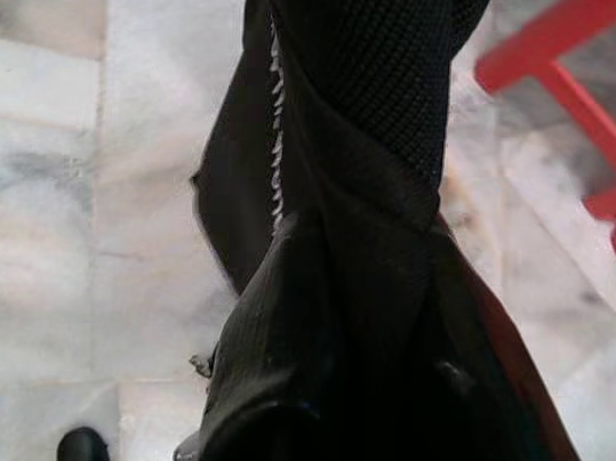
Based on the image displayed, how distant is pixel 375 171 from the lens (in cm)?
6.1

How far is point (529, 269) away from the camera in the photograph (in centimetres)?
76.8

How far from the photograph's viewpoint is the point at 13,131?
694 mm

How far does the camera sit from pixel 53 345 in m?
0.672

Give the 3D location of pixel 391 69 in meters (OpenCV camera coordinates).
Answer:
(0.011, -0.021, 0.059)

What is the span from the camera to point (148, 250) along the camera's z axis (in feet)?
2.278

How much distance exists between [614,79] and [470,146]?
310mm

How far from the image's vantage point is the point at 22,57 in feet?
2.318

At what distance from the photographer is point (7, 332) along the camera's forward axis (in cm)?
66.8

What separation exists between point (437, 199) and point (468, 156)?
750mm

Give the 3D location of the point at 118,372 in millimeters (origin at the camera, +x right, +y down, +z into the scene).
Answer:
(-278, 208, 675)

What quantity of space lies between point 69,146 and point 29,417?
0.401 metres

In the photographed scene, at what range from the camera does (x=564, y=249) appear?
0.778 m

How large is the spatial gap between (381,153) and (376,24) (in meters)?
0.016

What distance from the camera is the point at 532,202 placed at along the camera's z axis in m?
0.774

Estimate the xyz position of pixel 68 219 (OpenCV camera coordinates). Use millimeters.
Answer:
(-361, -17, 689)

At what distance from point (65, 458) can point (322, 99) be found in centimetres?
76.2

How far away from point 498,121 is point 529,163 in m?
0.088
